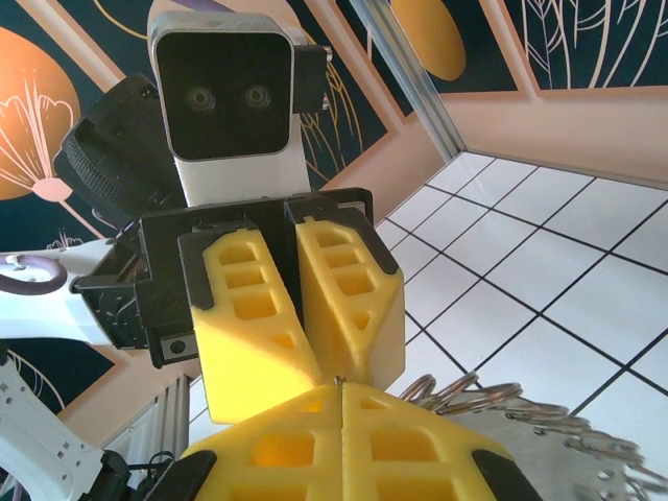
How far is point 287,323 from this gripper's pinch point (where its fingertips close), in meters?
0.02

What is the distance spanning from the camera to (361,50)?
2.435 feet

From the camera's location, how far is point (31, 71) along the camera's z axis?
0.61 metres

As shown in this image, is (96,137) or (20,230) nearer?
(96,137)

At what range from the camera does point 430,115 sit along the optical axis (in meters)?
0.80

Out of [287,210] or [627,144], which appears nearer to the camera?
[287,210]

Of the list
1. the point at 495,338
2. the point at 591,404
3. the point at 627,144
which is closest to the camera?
the point at 591,404

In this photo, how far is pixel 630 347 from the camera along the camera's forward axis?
1.174 ft

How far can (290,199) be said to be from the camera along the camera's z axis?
0.16 meters

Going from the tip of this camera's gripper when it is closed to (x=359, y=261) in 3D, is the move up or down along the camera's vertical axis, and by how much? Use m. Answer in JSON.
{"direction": "up", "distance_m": 0.032}

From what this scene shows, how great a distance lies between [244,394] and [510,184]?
0.62 metres

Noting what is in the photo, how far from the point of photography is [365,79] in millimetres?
762

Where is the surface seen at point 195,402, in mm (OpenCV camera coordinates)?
(-248, 265, 737)

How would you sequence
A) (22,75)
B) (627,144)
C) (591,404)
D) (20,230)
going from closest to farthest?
(591,404) → (627,144) → (22,75) → (20,230)

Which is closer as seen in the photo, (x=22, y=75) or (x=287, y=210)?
(x=287, y=210)

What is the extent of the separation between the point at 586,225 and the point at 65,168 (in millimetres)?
516

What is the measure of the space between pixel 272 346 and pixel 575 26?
509 mm

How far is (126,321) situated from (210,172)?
0.15 metres

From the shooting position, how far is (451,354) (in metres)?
0.47

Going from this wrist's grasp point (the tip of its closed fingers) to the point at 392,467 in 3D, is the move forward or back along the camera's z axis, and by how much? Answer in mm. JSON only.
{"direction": "back", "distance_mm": 34}

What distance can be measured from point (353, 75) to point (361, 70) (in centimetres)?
1.9

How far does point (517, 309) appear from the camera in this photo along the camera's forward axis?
1.511ft

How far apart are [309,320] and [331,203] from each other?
45 mm

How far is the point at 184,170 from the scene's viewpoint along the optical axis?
14.2 centimetres

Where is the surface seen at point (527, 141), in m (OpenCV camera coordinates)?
(0.303, -0.177, 0.641)

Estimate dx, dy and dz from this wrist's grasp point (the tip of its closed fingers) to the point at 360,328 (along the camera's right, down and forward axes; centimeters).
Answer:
(0.5, -1.5, 1.5)

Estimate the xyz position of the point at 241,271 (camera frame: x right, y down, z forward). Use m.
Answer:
(-0.027, 0.005, 0.119)
